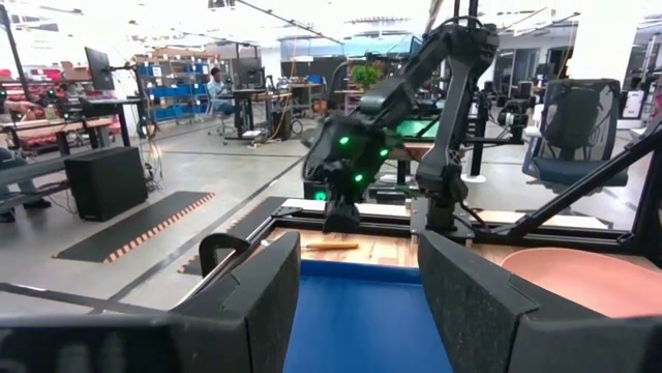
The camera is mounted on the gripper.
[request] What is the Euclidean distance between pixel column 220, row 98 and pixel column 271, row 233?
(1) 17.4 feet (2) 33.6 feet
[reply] (1) 17.4 feet
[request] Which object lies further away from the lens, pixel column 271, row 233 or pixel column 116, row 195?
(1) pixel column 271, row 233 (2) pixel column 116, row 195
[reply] (2) pixel column 116, row 195
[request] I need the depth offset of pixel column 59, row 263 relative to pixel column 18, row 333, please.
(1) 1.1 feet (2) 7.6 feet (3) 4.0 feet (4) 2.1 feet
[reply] (2) 7.6 feet
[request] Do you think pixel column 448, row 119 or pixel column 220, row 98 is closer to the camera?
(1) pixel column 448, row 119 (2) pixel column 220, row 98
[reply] (1) pixel column 448, row 119
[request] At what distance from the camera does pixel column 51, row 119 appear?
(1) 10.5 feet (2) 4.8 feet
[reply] (1) 10.5 feet
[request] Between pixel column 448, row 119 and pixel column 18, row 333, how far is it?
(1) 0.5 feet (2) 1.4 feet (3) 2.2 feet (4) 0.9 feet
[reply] (3) 2.2 feet
